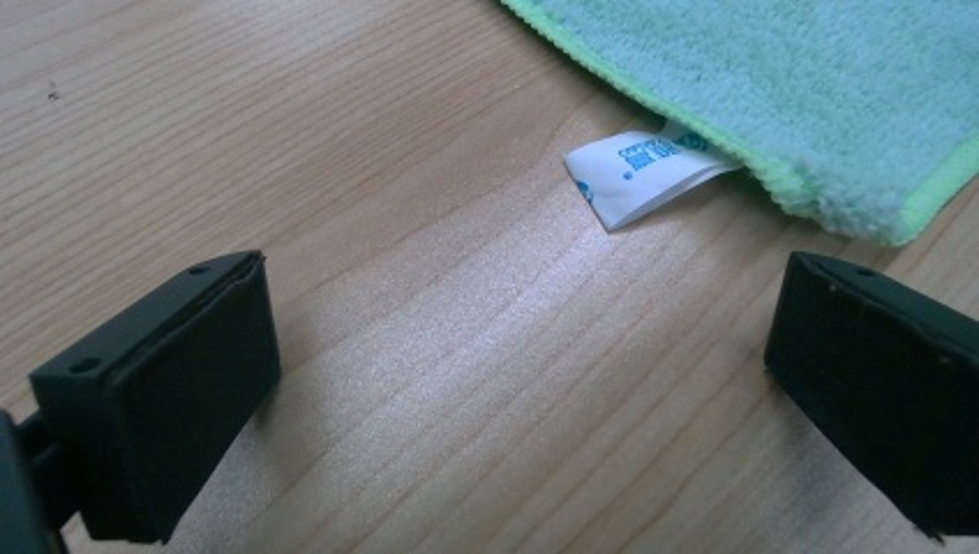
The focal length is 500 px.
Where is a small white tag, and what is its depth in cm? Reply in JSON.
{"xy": [633, 169], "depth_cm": 10.7}
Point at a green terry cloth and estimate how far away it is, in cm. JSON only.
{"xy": [825, 86], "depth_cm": 12.0}
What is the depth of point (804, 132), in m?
0.114
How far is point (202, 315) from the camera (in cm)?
6.5
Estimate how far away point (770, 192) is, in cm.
11.1
